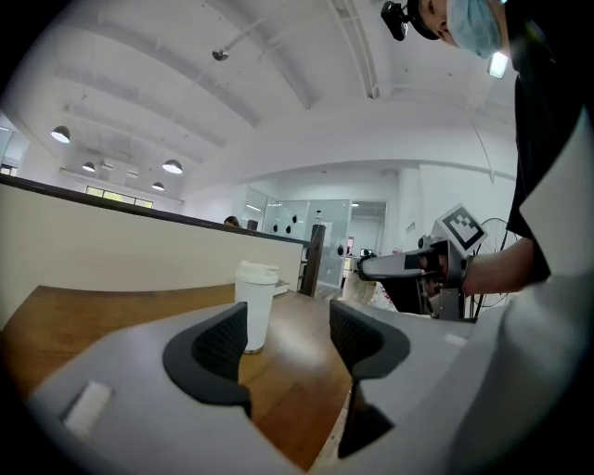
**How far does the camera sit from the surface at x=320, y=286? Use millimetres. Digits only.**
3433

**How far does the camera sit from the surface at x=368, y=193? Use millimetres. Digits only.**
3227

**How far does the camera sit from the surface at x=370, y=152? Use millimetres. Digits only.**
1537

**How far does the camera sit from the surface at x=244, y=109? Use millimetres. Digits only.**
2456

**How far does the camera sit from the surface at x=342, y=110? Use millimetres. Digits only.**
1818

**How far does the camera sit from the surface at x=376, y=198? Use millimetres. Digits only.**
3122

